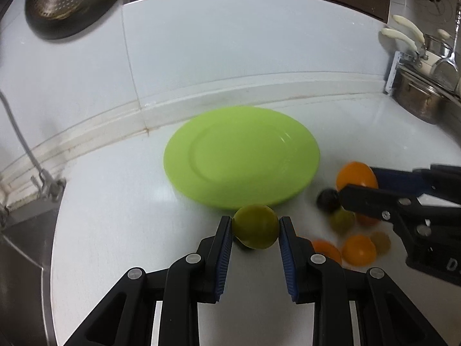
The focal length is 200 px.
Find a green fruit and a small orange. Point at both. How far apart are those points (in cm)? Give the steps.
Green fruit: at (254, 224), depth ≈ 11.5 cm
Small orange: at (358, 250), depth ≈ 15.3 cm
Gap across the image ≈ 10.3 cm
Depth gap = 15.3 - 11.5 = 3.8 cm
Straight-line distance = √(gap across the image² + depth gap²) = √(10.3² + 3.8²) = 11.0 cm
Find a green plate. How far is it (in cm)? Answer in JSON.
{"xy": [231, 157], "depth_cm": 26.9}
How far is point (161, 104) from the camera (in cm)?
31.1
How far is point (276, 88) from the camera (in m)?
0.384
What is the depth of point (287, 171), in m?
0.245
